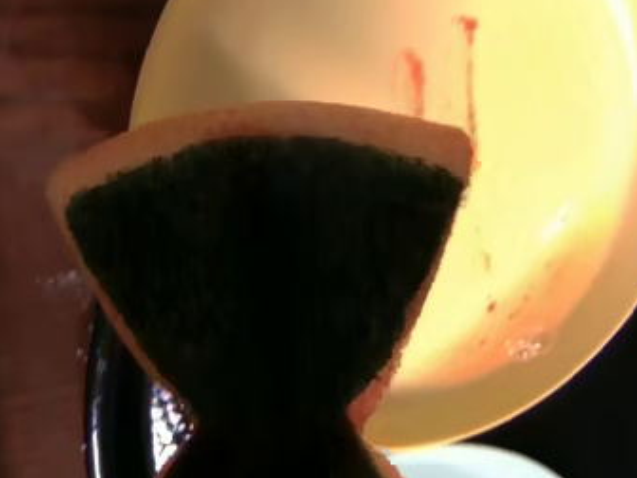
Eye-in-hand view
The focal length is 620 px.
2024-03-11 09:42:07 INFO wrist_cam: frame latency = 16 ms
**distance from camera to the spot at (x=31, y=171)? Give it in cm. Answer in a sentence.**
The scene depth at the spot at (x=31, y=171) is 17.9 centimetres.

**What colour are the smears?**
The smears are red.

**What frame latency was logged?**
16 ms

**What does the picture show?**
A dark, flared shape with a tan edge is in front of a pale yellow round dish with red smears, with a brown surface at the left.

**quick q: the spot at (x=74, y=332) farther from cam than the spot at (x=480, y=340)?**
No.

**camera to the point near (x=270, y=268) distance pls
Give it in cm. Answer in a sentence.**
Looking through the camera, the point near (x=270, y=268) is about 7.6 centimetres away.

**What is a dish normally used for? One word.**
Serving

